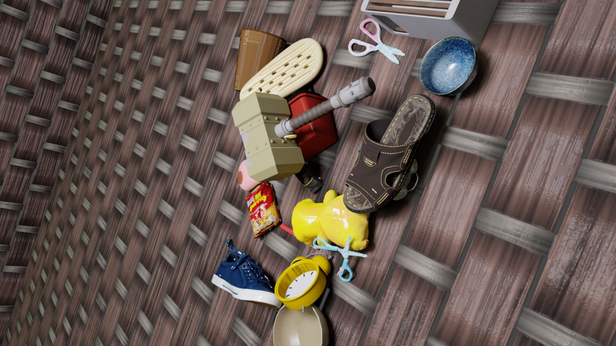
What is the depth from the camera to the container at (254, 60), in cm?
125.5
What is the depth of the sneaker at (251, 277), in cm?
109.6
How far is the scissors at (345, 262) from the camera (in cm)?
92.4
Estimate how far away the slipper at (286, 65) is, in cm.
118.1
